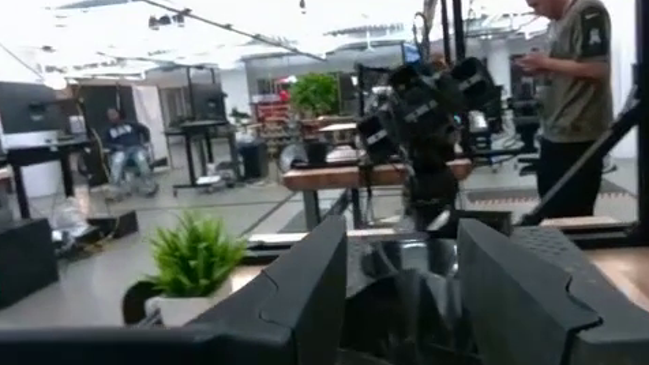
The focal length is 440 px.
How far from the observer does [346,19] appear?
5349 millimetres

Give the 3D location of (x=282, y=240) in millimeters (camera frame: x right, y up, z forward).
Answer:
(-82, -118, 928)

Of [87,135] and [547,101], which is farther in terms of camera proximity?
[87,135]

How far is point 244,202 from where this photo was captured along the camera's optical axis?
5.22 meters

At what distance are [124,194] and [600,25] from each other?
518.2 cm

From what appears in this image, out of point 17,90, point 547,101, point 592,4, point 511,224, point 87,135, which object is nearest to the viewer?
point 511,224

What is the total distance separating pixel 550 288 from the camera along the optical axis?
68 mm

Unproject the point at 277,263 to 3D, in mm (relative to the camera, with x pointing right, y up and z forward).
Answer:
(-8, -14, 80)

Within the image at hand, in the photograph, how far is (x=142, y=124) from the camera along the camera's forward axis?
5.49m

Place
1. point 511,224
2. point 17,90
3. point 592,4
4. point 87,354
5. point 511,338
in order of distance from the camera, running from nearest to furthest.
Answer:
point 87,354, point 511,338, point 511,224, point 592,4, point 17,90

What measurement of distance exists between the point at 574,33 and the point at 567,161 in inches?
27.54

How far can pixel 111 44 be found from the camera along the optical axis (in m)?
5.38

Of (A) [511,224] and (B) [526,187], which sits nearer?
(A) [511,224]

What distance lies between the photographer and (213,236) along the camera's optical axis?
1.870 ft

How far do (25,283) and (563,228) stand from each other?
3.72 metres

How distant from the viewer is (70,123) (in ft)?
14.81

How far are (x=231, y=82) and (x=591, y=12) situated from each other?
4616 mm

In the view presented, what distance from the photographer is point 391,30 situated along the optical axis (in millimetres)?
5317

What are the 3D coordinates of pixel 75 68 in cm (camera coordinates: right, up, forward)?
(-282.9, 131.3, 529.3)

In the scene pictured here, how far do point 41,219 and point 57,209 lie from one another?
1031mm

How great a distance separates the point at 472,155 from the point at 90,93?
4.46 meters

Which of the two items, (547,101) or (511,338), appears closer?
(511,338)

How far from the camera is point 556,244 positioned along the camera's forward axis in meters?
0.37
